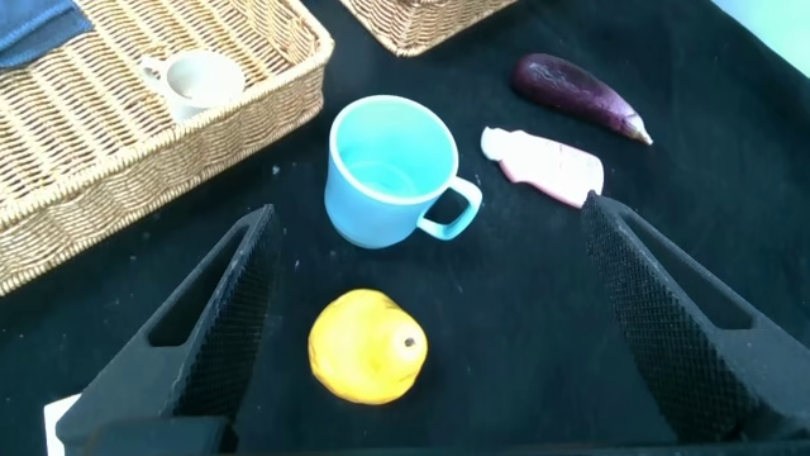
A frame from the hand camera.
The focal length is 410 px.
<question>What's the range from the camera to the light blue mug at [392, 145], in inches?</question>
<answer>11.8</answer>
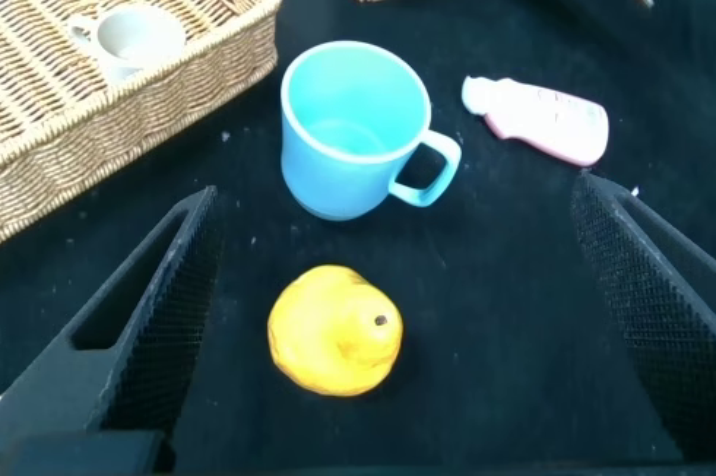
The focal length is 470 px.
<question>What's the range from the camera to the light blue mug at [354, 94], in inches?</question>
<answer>11.7</answer>
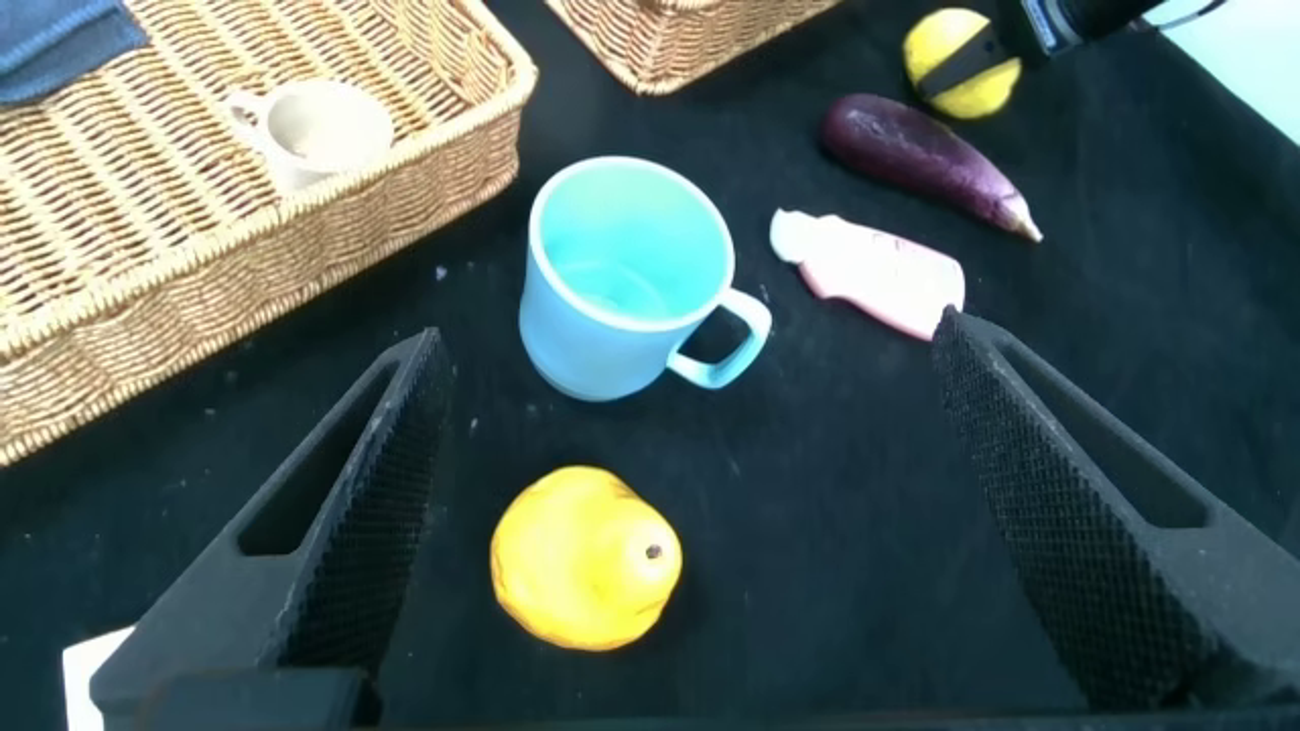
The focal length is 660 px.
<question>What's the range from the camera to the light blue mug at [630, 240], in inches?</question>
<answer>12.0</answer>
